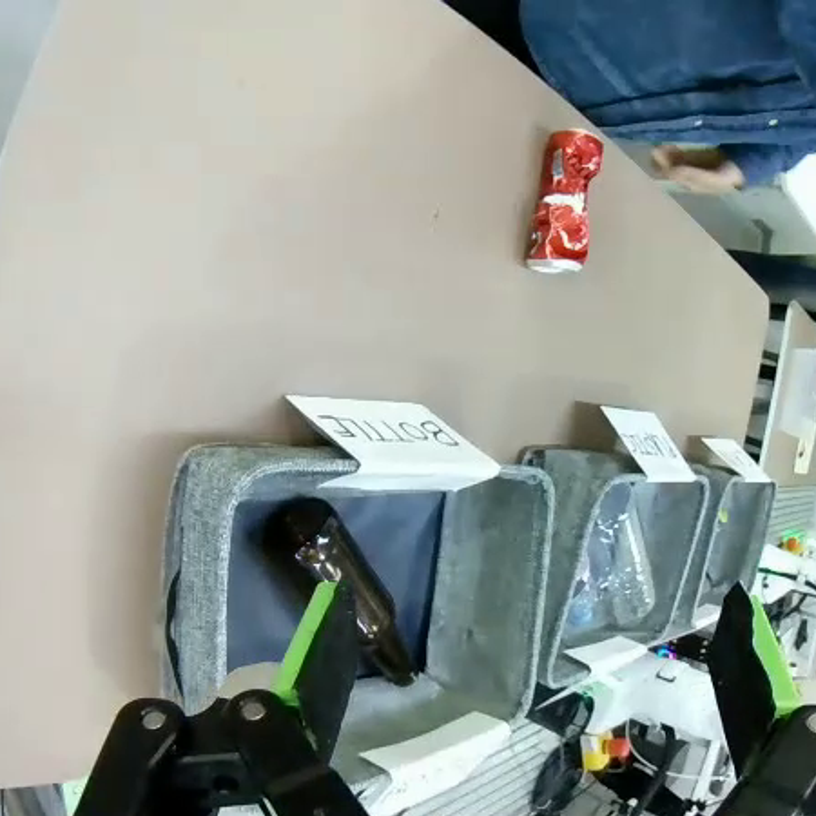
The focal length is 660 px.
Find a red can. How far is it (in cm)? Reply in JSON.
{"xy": [563, 198], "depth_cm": 55.4}
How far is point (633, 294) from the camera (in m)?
0.751
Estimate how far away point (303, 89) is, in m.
0.380
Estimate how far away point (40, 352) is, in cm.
29.7
